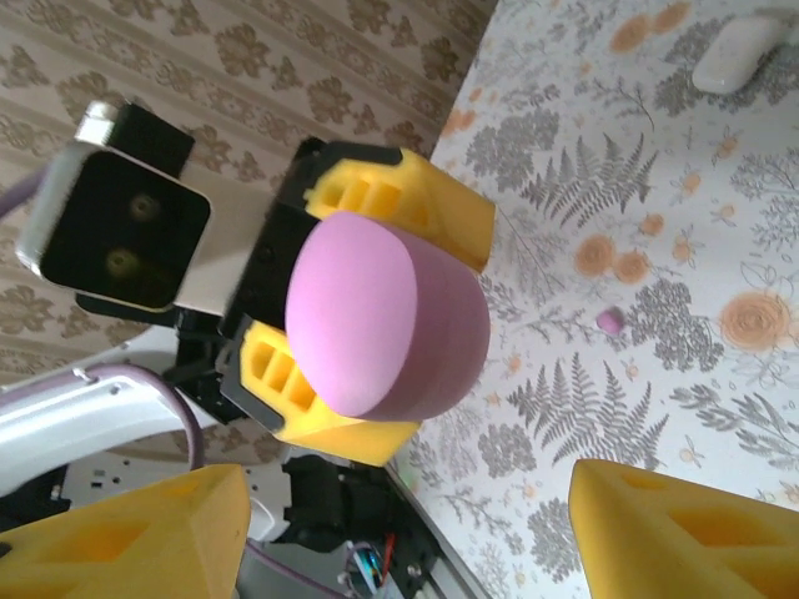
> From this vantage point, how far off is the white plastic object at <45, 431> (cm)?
29.9 cm.
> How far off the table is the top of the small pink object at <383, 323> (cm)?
33.1 cm.
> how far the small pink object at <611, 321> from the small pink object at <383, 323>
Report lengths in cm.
37.3 cm.
